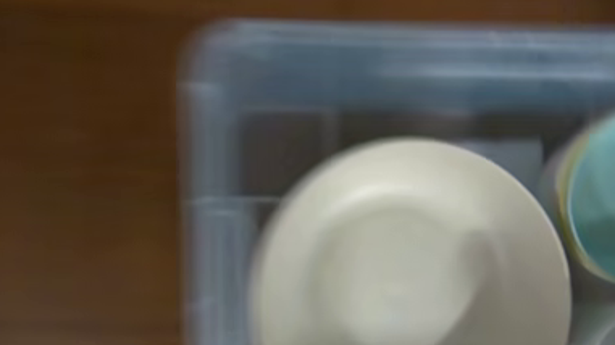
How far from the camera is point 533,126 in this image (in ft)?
1.417

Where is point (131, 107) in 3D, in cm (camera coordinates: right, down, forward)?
(-13.4, -4.9, 39.7)

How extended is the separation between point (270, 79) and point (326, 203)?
0.293 feet

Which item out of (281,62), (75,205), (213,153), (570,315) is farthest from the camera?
(75,205)

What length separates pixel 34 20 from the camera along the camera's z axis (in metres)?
0.394

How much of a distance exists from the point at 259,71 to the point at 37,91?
18.7 centimetres

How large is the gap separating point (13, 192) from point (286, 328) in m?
0.228

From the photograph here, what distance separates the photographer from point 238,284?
32.9 cm

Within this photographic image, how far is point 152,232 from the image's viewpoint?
39.1cm

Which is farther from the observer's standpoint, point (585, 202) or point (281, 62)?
point (585, 202)

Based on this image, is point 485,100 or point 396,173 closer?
point 396,173

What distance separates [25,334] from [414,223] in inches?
11.89

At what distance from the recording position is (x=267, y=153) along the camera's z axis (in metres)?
0.405

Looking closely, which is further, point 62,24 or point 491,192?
point 62,24

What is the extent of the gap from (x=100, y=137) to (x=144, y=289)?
120 millimetres

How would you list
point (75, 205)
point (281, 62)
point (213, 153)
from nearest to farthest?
1. point (213, 153)
2. point (281, 62)
3. point (75, 205)

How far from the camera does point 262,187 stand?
402 millimetres

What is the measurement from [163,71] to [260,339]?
215mm

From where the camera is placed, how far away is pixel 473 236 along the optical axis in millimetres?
384

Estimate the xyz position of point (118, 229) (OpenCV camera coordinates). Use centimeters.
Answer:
(-14.3, 4.3, 38.8)

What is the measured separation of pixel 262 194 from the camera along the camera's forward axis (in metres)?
0.402

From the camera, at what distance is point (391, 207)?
0.382 meters

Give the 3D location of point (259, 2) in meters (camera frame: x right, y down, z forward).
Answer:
(-0.038, -0.130, 0.415)
